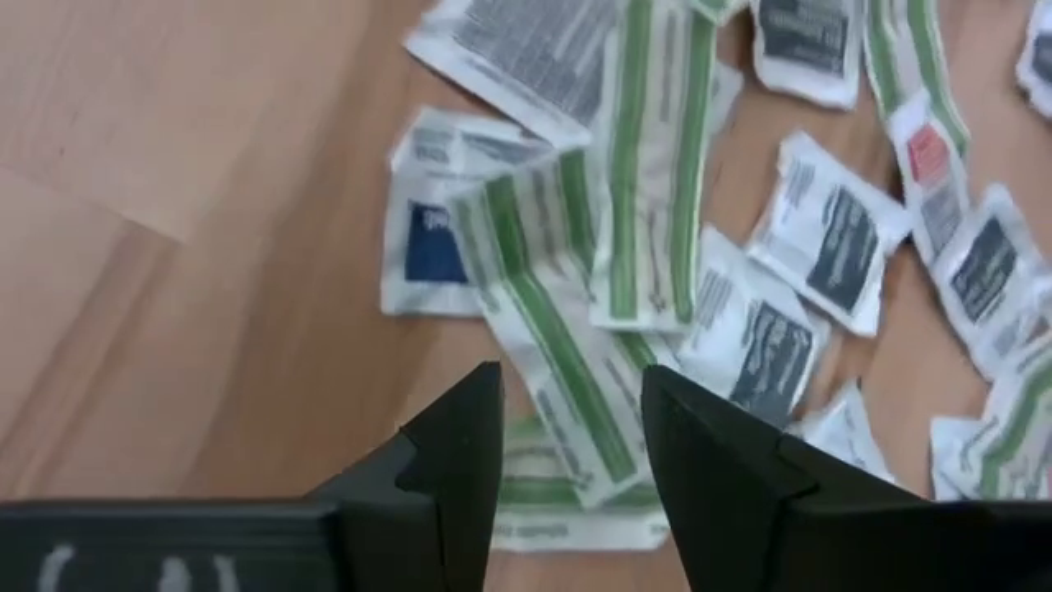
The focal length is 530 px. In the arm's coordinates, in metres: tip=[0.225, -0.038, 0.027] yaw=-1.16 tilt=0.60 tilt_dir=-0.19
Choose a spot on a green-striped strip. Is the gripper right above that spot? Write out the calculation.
Green-striped strip: pixel (559, 356)
Spot straight below the gripper: (540, 390)
Error right in the image ≈ 0.005 m
Error up in the image ≈ 0.008 m
Image right, in the arm's axes = (cos(yaw), sin(yaw)) = (cos(-1.16), sin(-1.16)) = (0.399, -0.917)
Image up, in the arm's axes = (-sin(yaw), cos(yaw)) = (0.917, 0.399)
Move = error right × image right + error up × image up = 0.005 × (0.399, -0.917) + 0.008 × (0.917, 0.399) = (0.009, -0.001) m
Target = tip + move = (0.225, -0.038) + (0.009, -0.001) = (0.234, -0.039) m
Distance to move = √(0.009² + (-0.001)²) = 0.009 m
Lined up (within 0.02 m)? 0.009 < 0.02, so yes
